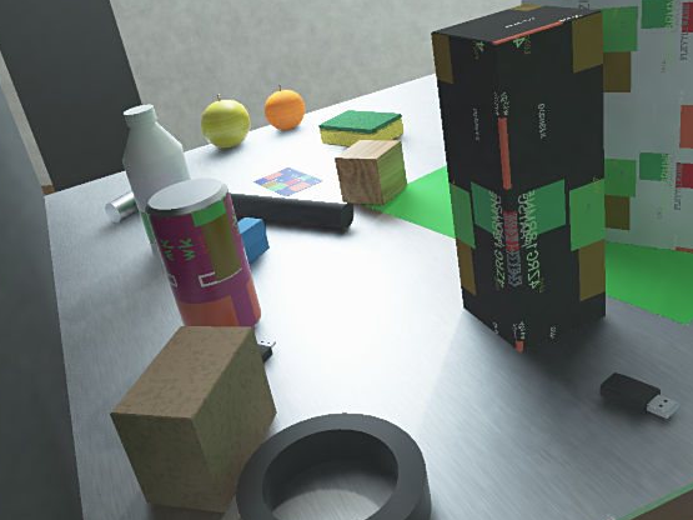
real distance the box at (196, 416) to point (295, 208):
388 millimetres
the cube at (371, 171) camera range:
746 millimetres
the sponge at (361, 128) distance from lens:
921 millimetres
the sponge at (361, 128) ↔ the cube at (371, 171) distance:
191 millimetres
the box at (196, 416) compared to the can at (204, 254), nearer:
The box
